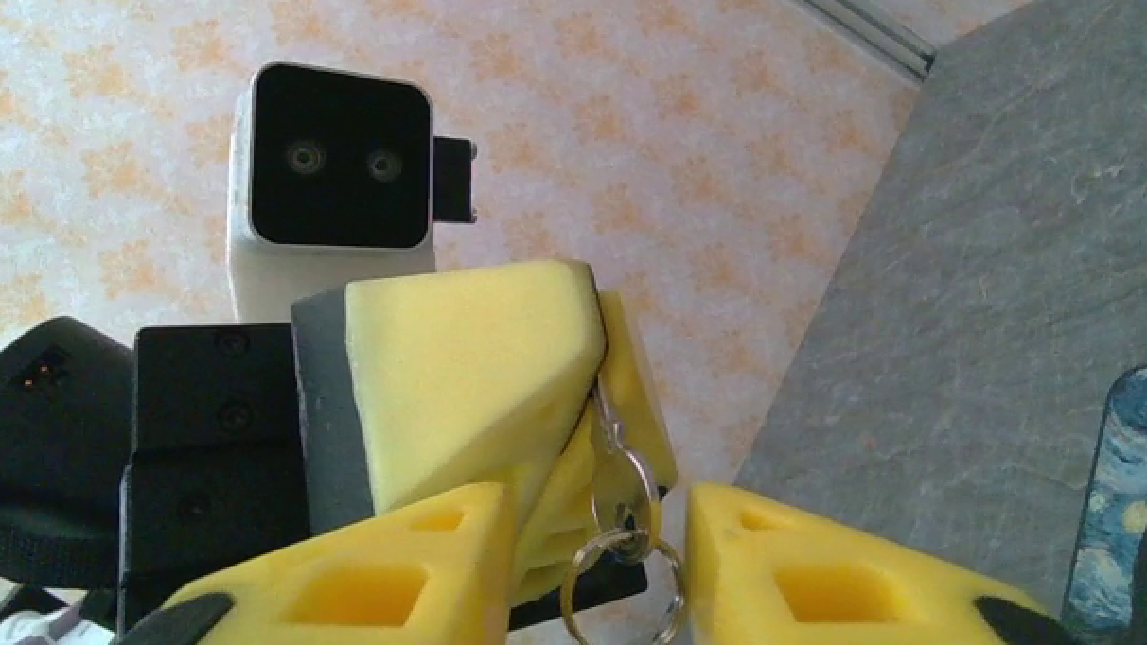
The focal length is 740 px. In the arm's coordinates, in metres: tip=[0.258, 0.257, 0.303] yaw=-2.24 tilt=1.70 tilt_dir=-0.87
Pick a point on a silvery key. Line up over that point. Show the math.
Silvery key: at (616, 426)
Spot straight below the gripper: (603, 515)
Offset right in the picture ≈ 0.007 m
Offset up in the picture ≈ 0.008 m
Picture right, in the arm's axes = (cos(yaw), sin(yaw)) = (cos(-2.24), sin(-2.24)) = (-0.620, -0.784)
Picture up, in the arm's axes = (-sin(yaw), cos(yaw)) = (0.784, -0.620)
Move = offset right * picture right + offset up * picture up = 0.007 * (-0.620, -0.784) + 0.008 * (0.784, -0.620) = (0.002, -0.010) m
Goal = tip + move = (0.258, 0.257) + (0.002, -0.010) = (0.260, 0.247) m
Distance to move = sqrt(0.002^2 + (-0.010)^2) = 0.010 m
Lined up before the move (within 0.02 m)? 0.010 < 0.02, so yes
